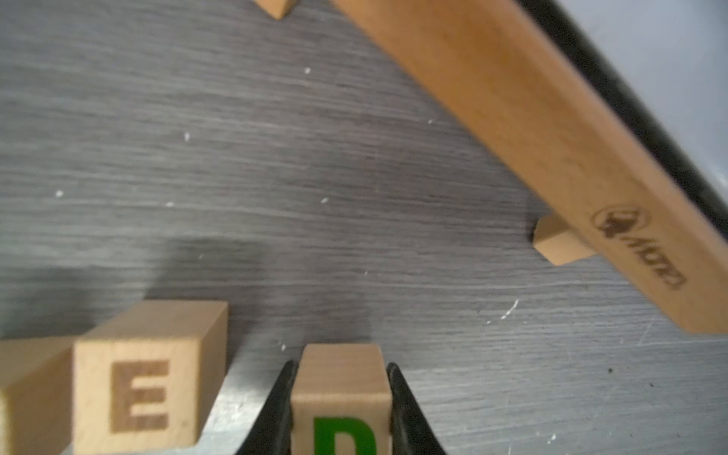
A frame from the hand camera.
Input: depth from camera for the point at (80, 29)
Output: 8.1 cm.
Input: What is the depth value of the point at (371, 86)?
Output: 10.0 cm.
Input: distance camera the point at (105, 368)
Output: 6.6 cm.
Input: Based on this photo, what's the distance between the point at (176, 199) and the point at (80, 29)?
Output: 5.7 cm.
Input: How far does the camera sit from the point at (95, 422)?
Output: 6.8 cm.
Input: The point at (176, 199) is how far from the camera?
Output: 9.0 cm.
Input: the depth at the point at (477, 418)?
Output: 11.9 cm.
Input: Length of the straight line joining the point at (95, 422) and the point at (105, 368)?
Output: 1.5 cm.
